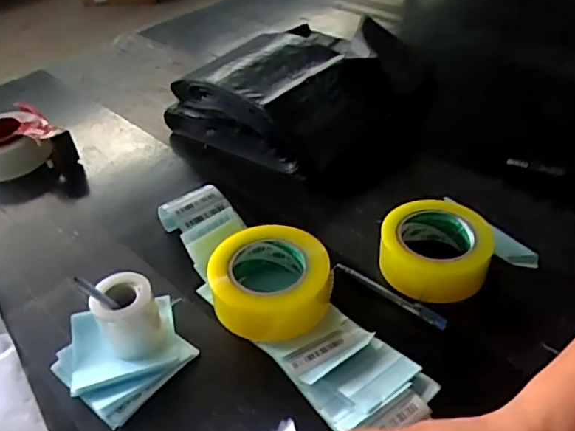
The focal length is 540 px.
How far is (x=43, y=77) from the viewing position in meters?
1.14

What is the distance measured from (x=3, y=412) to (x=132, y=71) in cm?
78.6

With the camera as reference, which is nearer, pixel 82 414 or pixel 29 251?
pixel 82 414

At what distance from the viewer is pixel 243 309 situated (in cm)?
51.8

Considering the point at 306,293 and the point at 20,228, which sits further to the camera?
the point at 20,228

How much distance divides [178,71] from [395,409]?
0.82 metres

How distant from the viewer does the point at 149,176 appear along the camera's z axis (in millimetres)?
784

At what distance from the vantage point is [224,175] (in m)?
0.77

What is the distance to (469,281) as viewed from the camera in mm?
555

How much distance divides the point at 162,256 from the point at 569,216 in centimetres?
50.4

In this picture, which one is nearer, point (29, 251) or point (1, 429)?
point (1, 429)

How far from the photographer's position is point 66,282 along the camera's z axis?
2.027 ft

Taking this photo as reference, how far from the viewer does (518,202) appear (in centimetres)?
69.8

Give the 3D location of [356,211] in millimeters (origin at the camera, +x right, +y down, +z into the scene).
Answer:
(90, -5, 706)

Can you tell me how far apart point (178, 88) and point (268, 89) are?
0.17 meters

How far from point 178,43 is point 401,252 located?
3.808 ft

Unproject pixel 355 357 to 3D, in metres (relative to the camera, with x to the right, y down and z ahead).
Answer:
(0.063, 0.132, 0.507)

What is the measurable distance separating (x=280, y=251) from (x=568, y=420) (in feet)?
1.08

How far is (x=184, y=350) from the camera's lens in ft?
1.75

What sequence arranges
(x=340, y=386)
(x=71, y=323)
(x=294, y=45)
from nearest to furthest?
(x=340, y=386)
(x=71, y=323)
(x=294, y=45)

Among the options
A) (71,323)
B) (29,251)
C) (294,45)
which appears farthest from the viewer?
(294,45)

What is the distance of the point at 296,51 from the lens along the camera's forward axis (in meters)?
0.87

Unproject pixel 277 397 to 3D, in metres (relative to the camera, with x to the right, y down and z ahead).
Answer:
(-0.009, 0.166, 0.494)
